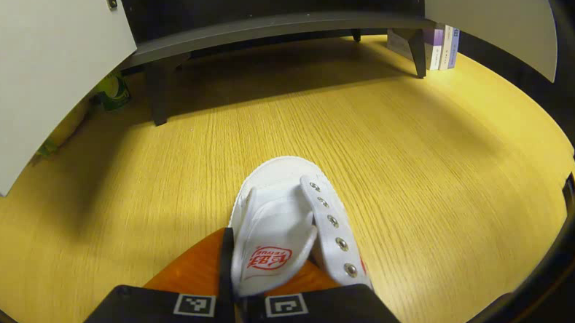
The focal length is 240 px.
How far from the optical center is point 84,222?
0.176 metres

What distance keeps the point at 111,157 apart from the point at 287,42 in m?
0.504

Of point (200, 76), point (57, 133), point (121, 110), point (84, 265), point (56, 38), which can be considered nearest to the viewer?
point (56, 38)

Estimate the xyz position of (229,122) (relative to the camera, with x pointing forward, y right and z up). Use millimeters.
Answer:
(292, -74, 57)

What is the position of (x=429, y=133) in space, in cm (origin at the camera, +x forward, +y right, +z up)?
(26.1, 18.7, 3.2)

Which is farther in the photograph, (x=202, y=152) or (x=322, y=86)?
(x=322, y=86)

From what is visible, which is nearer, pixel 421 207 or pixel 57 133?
pixel 421 207

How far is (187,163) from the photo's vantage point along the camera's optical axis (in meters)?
0.242

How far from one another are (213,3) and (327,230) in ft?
1.608

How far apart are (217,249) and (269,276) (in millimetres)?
38

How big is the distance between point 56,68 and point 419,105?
1.370 feet

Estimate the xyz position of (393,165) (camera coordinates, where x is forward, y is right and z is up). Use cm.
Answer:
(23.0, 11.2, -0.8)

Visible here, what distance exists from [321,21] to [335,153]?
17.1cm

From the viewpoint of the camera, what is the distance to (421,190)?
0.205m

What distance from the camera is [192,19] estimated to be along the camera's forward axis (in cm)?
36.1

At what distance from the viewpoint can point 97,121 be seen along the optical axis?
12.31 inches

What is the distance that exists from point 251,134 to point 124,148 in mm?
180

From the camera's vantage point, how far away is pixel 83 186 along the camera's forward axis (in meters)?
0.210

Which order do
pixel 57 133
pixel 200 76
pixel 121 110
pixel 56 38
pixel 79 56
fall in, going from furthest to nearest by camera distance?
1. pixel 200 76
2. pixel 121 110
3. pixel 57 133
4. pixel 79 56
5. pixel 56 38

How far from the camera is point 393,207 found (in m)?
0.196

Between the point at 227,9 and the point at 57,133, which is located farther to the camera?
the point at 227,9

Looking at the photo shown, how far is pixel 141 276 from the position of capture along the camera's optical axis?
14.7cm

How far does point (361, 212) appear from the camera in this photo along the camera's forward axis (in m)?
0.195
